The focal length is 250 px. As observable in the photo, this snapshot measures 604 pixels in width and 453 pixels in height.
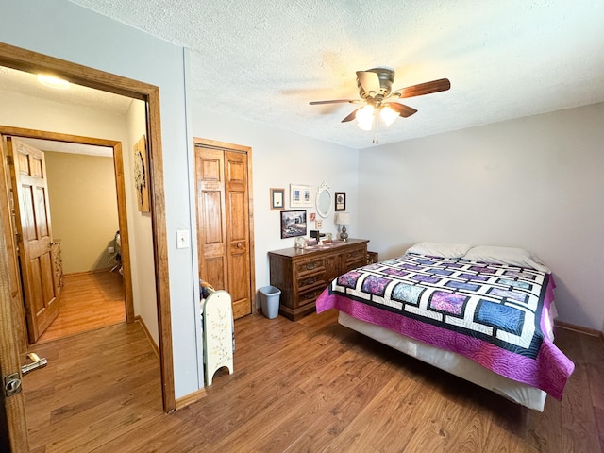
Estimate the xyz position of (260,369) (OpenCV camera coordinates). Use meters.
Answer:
(-0.36, 1.24, 2.17)

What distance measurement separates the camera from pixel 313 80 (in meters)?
2.08

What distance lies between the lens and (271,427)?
1.62m

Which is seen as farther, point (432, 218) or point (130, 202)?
point (432, 218)

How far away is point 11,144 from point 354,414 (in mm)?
3684

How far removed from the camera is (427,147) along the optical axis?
3.80 m

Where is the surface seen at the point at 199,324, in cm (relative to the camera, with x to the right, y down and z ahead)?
(-75, 72, 183)

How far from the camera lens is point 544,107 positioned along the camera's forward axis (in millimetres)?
2711

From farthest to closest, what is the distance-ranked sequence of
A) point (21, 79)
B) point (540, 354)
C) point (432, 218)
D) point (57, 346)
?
point (432, 218), point (57, 346), point (21, 79), point (540, 354)

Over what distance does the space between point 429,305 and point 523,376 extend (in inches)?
25.4

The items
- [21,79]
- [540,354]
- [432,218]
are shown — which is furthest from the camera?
[432,218]

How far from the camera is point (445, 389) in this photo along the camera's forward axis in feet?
6.35

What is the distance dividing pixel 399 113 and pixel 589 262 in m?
2.73

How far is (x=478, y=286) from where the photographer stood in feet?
7.34

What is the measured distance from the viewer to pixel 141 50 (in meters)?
1.49

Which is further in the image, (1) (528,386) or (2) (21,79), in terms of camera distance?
(2) (21,79)

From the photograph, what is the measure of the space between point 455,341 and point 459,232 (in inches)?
87.8

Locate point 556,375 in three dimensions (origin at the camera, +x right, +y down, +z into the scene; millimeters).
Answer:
(1439, 841, 1414)

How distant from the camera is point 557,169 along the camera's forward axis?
2.84 m

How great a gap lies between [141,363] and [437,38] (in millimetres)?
3424

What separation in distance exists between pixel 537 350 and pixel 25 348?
424 centimetres

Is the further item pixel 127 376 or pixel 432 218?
pixel 432 218

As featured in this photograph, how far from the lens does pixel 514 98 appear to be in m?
2.47
